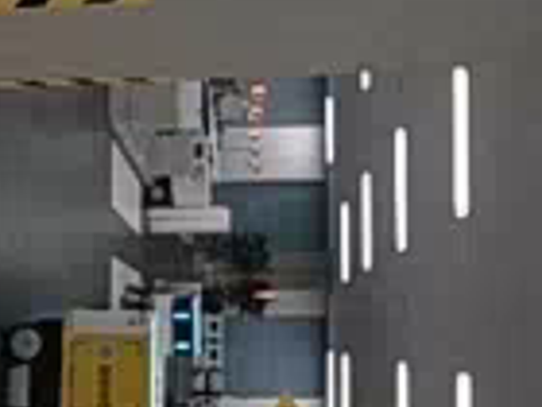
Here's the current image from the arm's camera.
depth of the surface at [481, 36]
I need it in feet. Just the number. 8.8
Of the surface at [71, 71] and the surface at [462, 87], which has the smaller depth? surface at [71, 71]
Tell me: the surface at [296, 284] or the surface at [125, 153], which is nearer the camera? surface at [125, 153]
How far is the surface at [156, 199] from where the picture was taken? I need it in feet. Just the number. 30.1
